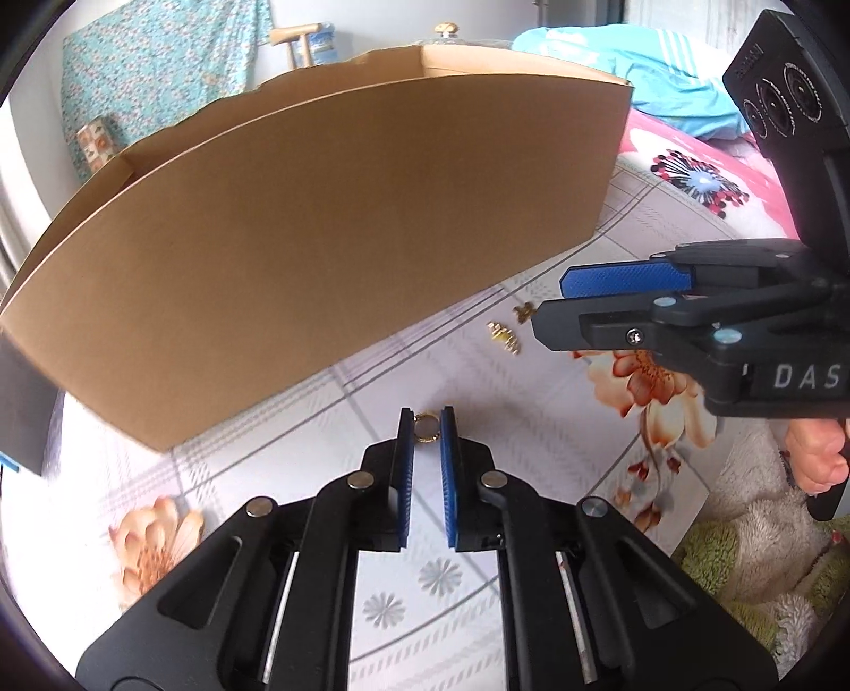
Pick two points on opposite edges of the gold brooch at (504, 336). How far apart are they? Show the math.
Real size: about 2.1 cm
Endpoints: (487, 323), (521, 349)
Size in pixels = sqrt((521 - 487)^2 + (349 - 323)^2) = 43 px
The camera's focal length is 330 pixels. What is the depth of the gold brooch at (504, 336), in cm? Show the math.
Distance from the camera = focal length * real size / size in pixels = 330 * 2.1 / 43 = 16.1 cm
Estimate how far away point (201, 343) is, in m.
0.10
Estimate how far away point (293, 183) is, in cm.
7.6
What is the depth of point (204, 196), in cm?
6.4
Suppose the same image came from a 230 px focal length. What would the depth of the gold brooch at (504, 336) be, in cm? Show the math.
Distance from the camera = focal length * real size / size in pixels = 230 * 2.1 / 43 = 11.2 cm
